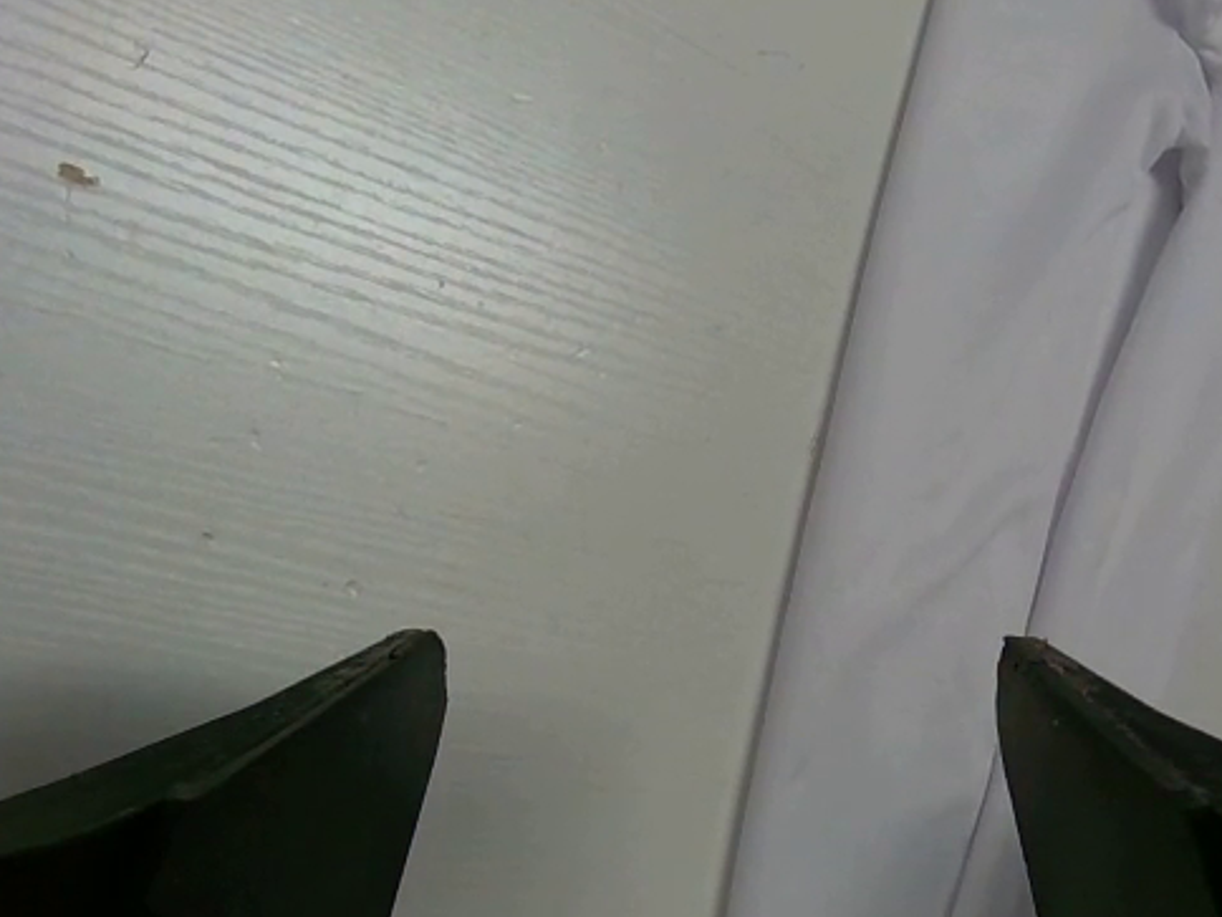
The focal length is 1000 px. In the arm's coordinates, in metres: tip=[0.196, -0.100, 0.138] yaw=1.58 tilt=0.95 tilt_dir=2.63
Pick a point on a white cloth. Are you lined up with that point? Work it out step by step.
White cloth: pixel (1091, 56)
Going straight down, the gripper lands at: (445, 568)
Gap right in the image ~ 0.238 m
Gap up in the image ~ 0.175 m
Image right, in the arm's axes = (cos(yaw), sin(yaw)) = (cos(1.58), sin(1.58)) = (-0.009, 1.000)
Image up, in the arm's axes = (-sin(yaw), cos(yaw)) = (-1.000, -0.009)
Move = gap right * image right + gap up * image up = 0.238 * (-0.009, 1.000) + 0.175 * (-1.000, -0.009) = (-0.177, 0.236) m
New position = tip + move = (0.196, -0.100) + (-0.177, 0.236) = (0.019, 0.136) m
Length of the move = sqrt((-0.177)**2 + 0.236**2) = 0.295 m
Lined up (within 0.02 m)? 0.295 >= 0.02, so no
